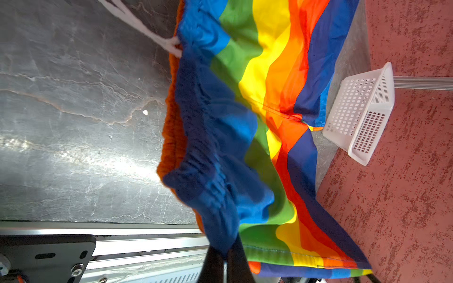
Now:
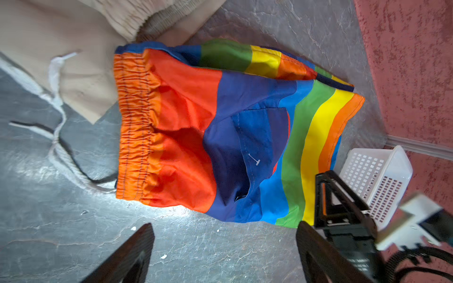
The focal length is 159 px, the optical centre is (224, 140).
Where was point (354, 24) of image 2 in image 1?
out of view
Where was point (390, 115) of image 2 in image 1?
[376, 50]
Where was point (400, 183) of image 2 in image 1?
[383, 115]
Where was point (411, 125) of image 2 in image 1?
[394, 58]
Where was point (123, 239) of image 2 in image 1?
[135, 124]
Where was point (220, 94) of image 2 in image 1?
out of view
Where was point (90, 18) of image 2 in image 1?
out of view
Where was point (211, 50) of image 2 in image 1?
out of view
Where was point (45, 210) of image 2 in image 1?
[40, 56]
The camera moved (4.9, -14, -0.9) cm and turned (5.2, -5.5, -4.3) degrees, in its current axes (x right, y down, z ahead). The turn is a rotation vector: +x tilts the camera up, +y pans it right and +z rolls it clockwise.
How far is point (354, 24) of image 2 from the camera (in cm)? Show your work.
In image 1: out of view, so can't triangulate
Estimated depth ≈ 36.3 cm
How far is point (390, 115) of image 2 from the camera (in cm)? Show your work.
In image 1: (376, 50)
Lens distortion: small, but non-square pixels can throw off triangulation
Estimated depth ≈ 58.8 cm
